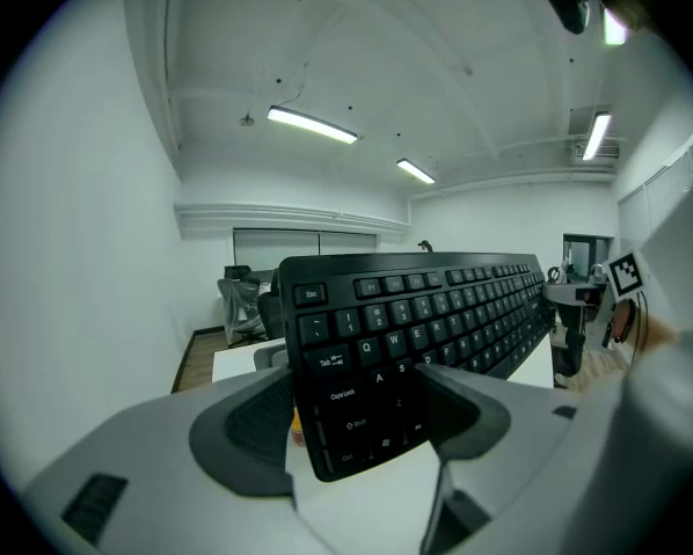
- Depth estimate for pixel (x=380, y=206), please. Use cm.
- Maybe 417.2 cm.
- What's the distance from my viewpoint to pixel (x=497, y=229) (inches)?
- I'd say 118.8 in.
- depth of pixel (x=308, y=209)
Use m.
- The camera is 2.951 m from pixel (x=308, y=209).
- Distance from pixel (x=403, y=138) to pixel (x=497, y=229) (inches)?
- Looks like 106.6 in.
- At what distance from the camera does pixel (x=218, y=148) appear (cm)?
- 214.3 cm from the camera.
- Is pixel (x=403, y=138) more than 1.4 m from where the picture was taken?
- Yep.
